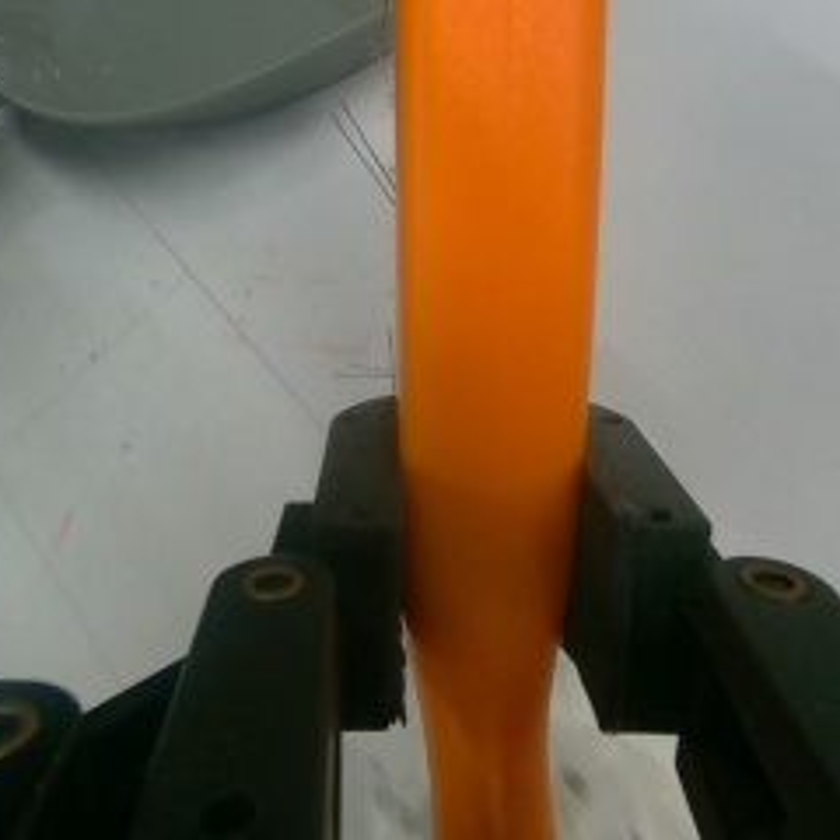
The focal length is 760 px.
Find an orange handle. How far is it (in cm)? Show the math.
Position in the image: (498, 316)
Endpoints: (397, 420), (586, 420)
Apparent span = 586 - 397 = 189 px
True span: about 2.2 cm
Distance = focal length * true span / apparent span = 760 * 2.2 / 189 = 8.8 cm
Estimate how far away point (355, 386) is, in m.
0.224
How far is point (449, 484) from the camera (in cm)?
8.7
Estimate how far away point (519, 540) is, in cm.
8.8
